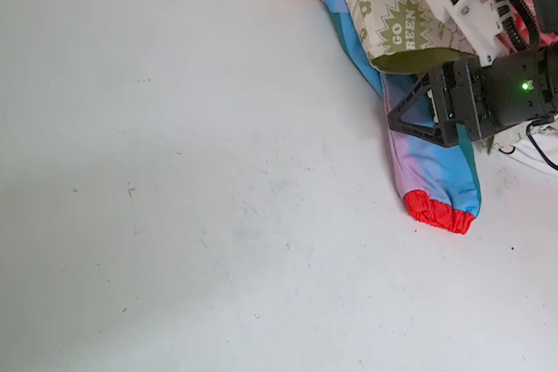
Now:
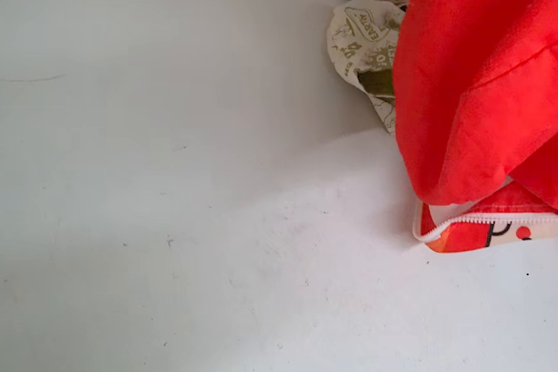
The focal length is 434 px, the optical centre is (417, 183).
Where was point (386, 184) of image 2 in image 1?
[375, 142]
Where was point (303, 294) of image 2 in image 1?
[284, 259]
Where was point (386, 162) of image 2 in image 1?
[375, 120]
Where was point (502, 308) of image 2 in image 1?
[487, 282]
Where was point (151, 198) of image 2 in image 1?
[107, 138]
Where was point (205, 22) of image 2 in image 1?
out of view
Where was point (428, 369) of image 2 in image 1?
[412, 343]
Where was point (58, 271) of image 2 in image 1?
out of view
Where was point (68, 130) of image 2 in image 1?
[2, 44]
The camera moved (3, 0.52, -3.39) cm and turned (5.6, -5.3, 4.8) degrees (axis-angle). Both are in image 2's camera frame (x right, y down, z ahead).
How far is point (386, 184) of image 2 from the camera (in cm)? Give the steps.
Same point in image 1: (375, 142)
Lens distortion: small
With the camera's turn undone = (375, 142) rotated by (-5.6, 5.3, -4.8) degrees = (414, 187)
Shift in x = 414 - 386 = 28 px
Pixels from centre = 414 - 417 = -3 px
Depth = (focal length × move right - pixels from centre × move ahead) / shift = (434 × 3 - (-3) × (-3.39)) / 28 = (1302 - 10.17) / 28 = 1291.83 / 28 = 46.1 cm
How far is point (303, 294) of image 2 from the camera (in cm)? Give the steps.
Same point in image 1: (284, 259)
Lens distortion: small, but non-square pixels can throw off triangulation
Depth by eye ≈ 35.5 cm
